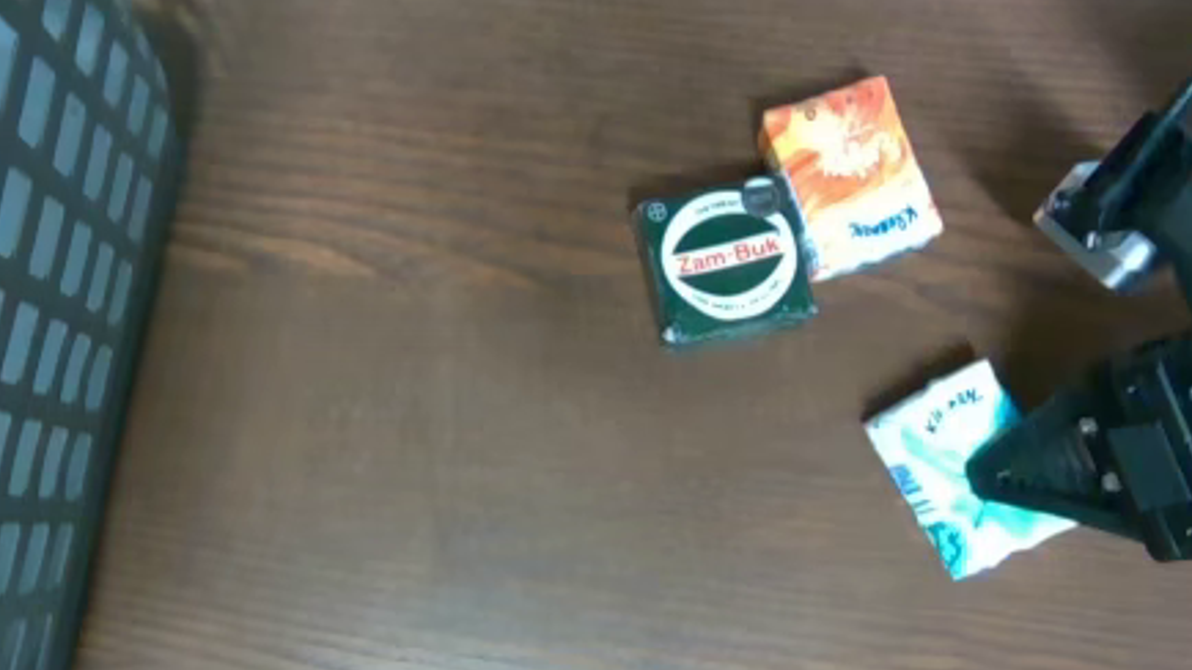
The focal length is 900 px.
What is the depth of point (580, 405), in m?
0.393
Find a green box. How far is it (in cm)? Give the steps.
Position in the image: (723, 234)
Edges: (652, 276), (808, 245)
Size in the image = √((808 − 652)² + (276 − 245)²) = 159 px
True size ≈ 6.6 cm
Distance = focal length × true size / size in the image = 900 × 6.6 / 159 = 37.4 cm
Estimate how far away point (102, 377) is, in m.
0.357
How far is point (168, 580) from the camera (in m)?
0.396
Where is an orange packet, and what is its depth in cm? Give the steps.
Position in the image: (833, 138)
Edges: (817, 97), (882, 260)
Size in the image = √((882 − 817)² + (260 − 97)²) = 175 px
True size ≈ 7.5 cm
Distance = focal length × true size / size in the image = 900 × 7.5 / 175 = 38.6 cm
